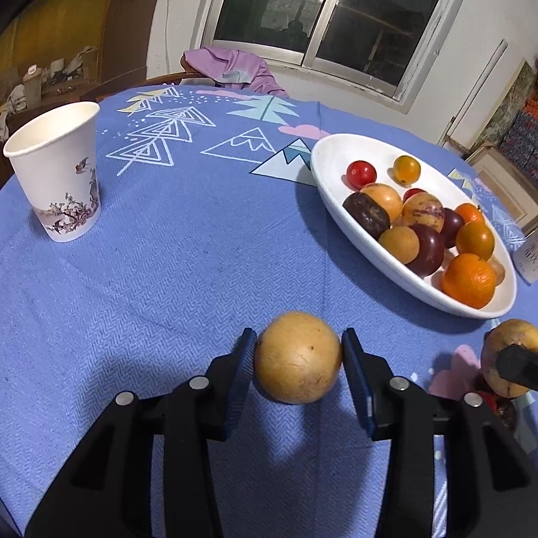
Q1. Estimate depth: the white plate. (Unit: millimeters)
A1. About 247 millimetres.

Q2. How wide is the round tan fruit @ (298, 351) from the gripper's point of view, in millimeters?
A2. Close to 37 millimetres.

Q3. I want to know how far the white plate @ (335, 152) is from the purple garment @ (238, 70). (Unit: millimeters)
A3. Just about 811 millimetres.

